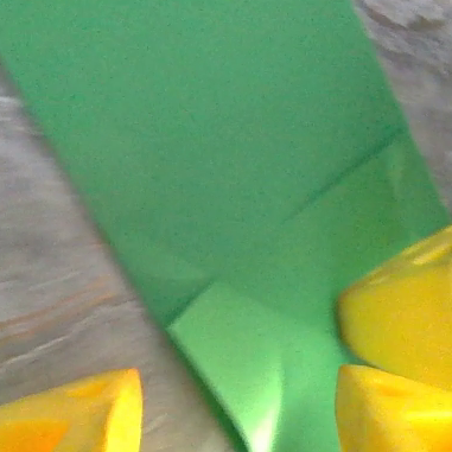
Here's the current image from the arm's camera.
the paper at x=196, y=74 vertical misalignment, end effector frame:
up 5.5 cm
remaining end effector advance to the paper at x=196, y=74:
4.6 cm
